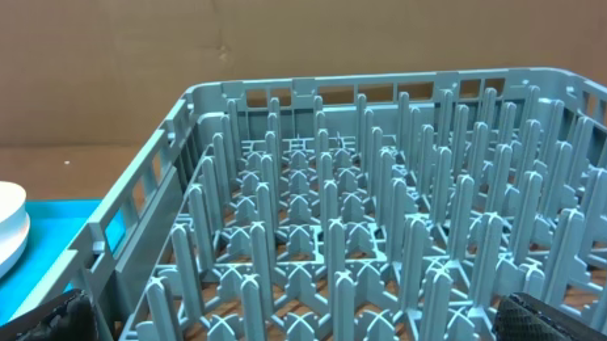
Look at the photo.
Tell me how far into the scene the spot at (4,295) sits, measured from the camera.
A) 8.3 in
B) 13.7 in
B
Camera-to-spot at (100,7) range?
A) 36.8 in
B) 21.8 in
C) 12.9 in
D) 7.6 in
B
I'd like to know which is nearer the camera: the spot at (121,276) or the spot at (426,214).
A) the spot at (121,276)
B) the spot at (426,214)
A
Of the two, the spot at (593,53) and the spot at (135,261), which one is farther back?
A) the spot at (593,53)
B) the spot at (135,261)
A
